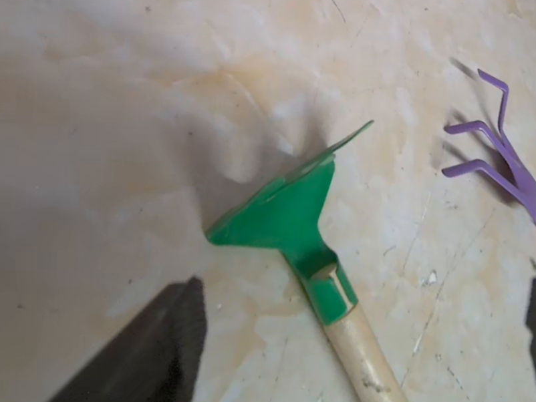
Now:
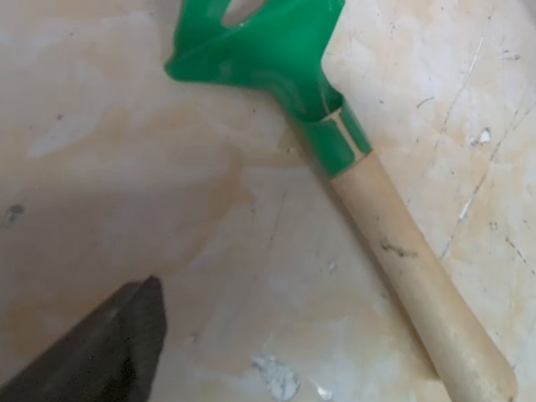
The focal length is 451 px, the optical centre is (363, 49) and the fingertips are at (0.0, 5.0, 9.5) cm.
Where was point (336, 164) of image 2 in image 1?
[331, 314]
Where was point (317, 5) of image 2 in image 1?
[316, 176]
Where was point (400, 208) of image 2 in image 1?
[377, 350]
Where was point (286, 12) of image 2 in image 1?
[295, 186]
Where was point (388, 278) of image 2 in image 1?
out of view
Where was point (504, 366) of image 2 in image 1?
out of view
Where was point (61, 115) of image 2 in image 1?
[131, 280]
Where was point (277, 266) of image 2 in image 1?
out of view
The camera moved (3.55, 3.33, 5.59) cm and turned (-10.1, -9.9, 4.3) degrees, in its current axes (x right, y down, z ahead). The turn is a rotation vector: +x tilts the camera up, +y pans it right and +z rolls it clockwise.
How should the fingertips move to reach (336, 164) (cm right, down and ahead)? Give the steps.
Same point in image 1: (331, 314)
Lens distortion: small
Without the rotation = (331, 314) rotated by (10.1, 9.9, -4.3) degrees = (424, 216)
Disparity in x = 424 − 336 = 88 px
Pixels from centre = 424 − 363 = 61 px
Depth = (focal length × move right − pixels from centre × move ahead) ÷ disparity = (451 × 3.55 − 61 × 5.59) ÷ 88 = (1601.05 − 340.99) ÷ 88 = 1260.06 ÷ 88 = 14.3 cm
Right of the camera ≈ -0.9 cm
Down from the camera ≈ 3.4 cm
Offset = (right, down, depth) − fingertips = (-0.9, 3.4, 14.3) − (0.0, 5.0, 9.5) = (-0.9, -1.6, 4.8) cm
Between the fingers? no
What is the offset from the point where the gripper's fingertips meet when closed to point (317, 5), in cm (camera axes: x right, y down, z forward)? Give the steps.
Same point in image 1: (316, 176)
Lens distortion: small, but non-square pixels can throw off triangulation
Depth by eye ≈ 16.6 cm
Right of the camera = (x − centre x) × depth ÷ focal length = (317 − 363) × 16.6 ÷ 451 = -1.7 cm
Down from the camera = (y − centre y) × depth ÷ focal length = (5 − 49) × 16.6 ÷ 451 = -1.6 cm
Offset = (right, down, depth) − fingertips = (-1.7, -1.6, 16.6) − (0.0, 5.0, 9.5) = (-1.7, -6.6, 7.1) cm
Between the fingers? no
